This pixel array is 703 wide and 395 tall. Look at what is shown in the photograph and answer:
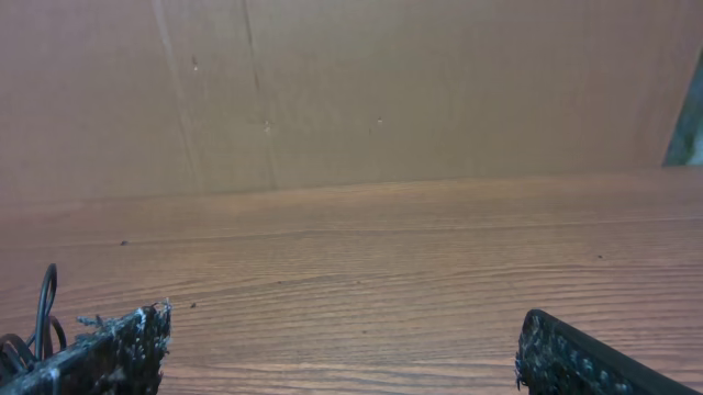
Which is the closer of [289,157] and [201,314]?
[201,314]

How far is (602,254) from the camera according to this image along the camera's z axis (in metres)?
0.396

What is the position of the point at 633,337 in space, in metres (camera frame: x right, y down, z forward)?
(0.238, 0.119, 0.295)

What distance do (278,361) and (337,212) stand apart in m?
0.268

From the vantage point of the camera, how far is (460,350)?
300mm

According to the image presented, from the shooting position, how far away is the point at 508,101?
0.564 meters

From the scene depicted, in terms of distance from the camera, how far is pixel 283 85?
1.891ft

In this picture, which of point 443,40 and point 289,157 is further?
point 289,157

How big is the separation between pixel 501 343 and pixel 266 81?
0.491 metres

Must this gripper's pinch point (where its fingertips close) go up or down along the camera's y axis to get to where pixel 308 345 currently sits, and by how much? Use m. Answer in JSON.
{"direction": "down", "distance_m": 0.100}

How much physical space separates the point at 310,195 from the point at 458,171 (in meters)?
0.259

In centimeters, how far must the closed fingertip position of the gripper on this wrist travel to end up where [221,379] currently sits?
25.8

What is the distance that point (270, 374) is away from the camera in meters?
0.296

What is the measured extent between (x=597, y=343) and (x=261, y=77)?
22.81 inches

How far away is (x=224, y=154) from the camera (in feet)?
2.071

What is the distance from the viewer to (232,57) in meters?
0.563

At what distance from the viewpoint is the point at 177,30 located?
0.551 meters

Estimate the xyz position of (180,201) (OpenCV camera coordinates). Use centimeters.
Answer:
(-30.2, 1.0, 63.9)

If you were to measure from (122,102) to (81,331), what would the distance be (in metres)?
0.401

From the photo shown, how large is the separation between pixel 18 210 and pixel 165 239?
0.395 metres

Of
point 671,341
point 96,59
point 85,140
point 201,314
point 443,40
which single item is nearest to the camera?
point 671,341

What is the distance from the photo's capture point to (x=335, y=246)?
0.462 m

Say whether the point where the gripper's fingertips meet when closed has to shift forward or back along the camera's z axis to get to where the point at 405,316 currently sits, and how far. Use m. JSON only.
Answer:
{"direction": "forward", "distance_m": 0.247}

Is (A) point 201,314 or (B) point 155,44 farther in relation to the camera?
(B) point 155,44

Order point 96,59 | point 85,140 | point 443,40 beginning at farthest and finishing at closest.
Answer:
1. point 85,140
2. point 96,59
3. point 443,40

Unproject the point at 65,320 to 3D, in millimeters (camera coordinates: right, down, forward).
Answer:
(-303, 134, 378)

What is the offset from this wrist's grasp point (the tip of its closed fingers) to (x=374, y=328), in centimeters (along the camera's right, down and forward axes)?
(2.4, 8.9, 23.7)
